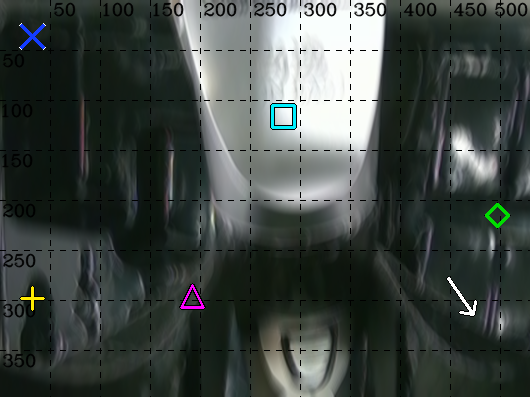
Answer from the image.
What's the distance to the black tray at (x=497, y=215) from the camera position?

about 16.8 cm

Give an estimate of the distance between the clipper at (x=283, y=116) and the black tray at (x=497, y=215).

about 10.8 cm

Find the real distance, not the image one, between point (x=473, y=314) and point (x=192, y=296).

about 12.0 cm

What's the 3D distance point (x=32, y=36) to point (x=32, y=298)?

about 11.8 cm

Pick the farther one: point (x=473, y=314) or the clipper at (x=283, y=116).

point (x=473, y=314)

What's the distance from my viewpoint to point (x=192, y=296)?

about 10.5 cm

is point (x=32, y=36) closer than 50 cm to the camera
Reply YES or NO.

YES

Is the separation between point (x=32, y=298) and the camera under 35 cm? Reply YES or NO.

YES

